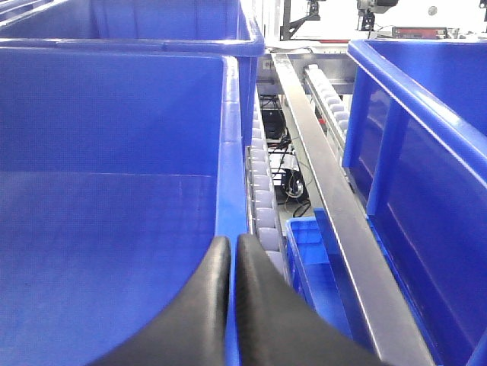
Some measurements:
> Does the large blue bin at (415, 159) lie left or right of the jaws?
Right.
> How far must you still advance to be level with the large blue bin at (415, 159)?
Around 206 millimeters.
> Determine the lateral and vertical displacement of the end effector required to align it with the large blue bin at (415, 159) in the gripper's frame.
Right 160 millimeters and down 44 millimeters.
